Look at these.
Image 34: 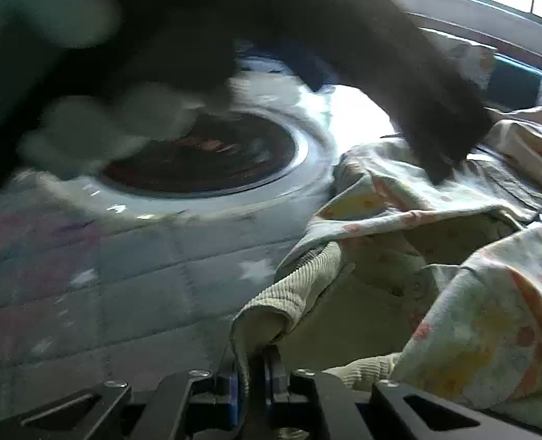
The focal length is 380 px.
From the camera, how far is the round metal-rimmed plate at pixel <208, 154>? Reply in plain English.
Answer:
Along the camera's viewing axis, the round metal-rimmed plate at pixel <208, 154> is 39.1 cm out.
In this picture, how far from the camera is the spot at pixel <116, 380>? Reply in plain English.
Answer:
The camera is separated from the spot at pixel <116, 380> by 17.3 cm.
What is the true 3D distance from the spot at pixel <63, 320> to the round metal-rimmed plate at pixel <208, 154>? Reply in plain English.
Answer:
Going straight from the spot at pixel <63, 320> to the round metal-rimmed plate at pixel <208, 154> covers 23.6 cm.
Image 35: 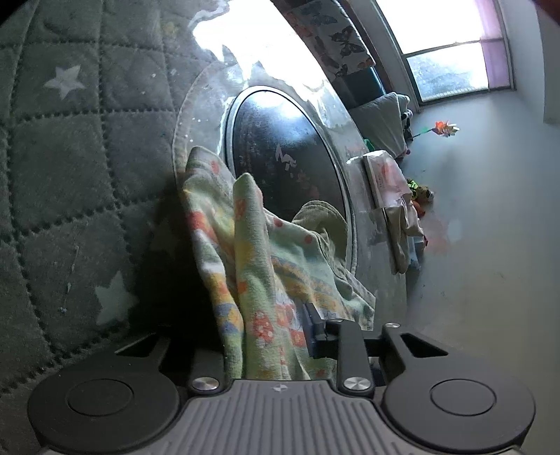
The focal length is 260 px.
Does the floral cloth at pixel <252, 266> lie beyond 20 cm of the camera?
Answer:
Nope
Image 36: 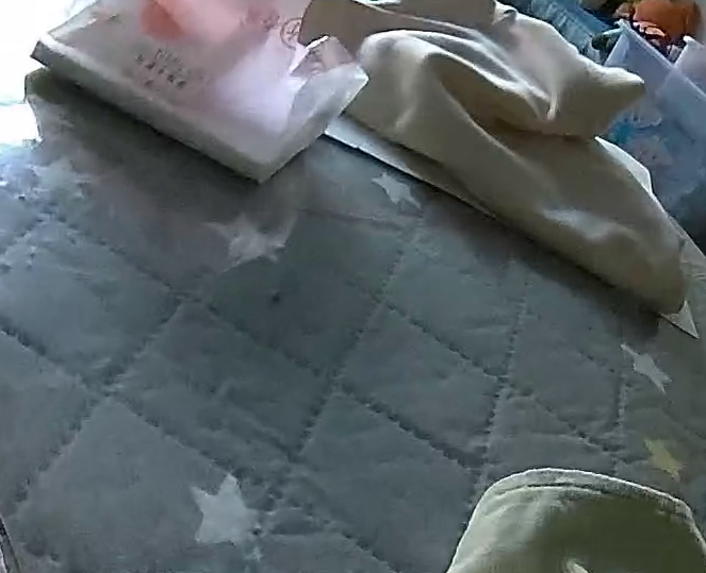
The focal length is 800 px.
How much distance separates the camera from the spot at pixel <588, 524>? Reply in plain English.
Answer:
From the viewpoint of this photo, the spot at pixel <588, 524> is 21.6 cm away.
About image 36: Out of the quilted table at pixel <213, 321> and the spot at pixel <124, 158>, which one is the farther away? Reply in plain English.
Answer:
Of the quilted table at pixel <213, 321> and the spot at pixel <124, 158>, the one with the larger depth is the spot at pixel <124, 158>.
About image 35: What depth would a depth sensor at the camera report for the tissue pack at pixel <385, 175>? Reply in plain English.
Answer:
The range from the camera to the tissue pack at pixel <385, 175> is 51.9 cm.
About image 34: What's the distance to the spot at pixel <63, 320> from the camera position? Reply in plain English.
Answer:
The image puts the spot at pixel <63, 320> at a depth of 20.2 cm.
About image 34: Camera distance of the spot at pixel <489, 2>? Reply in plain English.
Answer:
Relative to the camera, the spot at pixel <489, 2> sits at a depth of 195.2 cm.
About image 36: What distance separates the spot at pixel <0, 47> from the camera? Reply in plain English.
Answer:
The z-distance from the camera to the spot at pixel <0, 47> is 32.5 cm.
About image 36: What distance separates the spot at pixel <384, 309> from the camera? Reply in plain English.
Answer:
Measured from the camera, the spot at pixel <384, 309> is 29.4 cm away.
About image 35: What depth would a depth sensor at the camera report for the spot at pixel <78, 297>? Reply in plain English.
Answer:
The distance between the lens and the spot at pixel <78, 297> is 8.5 cm.
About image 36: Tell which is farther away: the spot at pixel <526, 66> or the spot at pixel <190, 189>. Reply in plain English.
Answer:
Comparing the spot at pixel <526, 66> with the spot at pixel <190, 189>, the object at greater depth is the spot at pixel <526, 66>.
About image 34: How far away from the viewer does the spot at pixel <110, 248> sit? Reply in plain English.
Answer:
The estimated depth of the spot at pixel <110, 248> from the camera is 25.9 cm.
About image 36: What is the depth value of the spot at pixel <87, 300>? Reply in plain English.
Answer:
Relative to the camera, the spot at pixel <87, 300> sits at a depth of 23.3 cm.
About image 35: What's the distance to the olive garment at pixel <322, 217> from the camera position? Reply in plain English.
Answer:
The camera depth at the olive garment at pixel <322, 217> is 25.2 cm.
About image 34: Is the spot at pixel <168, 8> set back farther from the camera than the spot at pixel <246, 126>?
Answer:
Nope
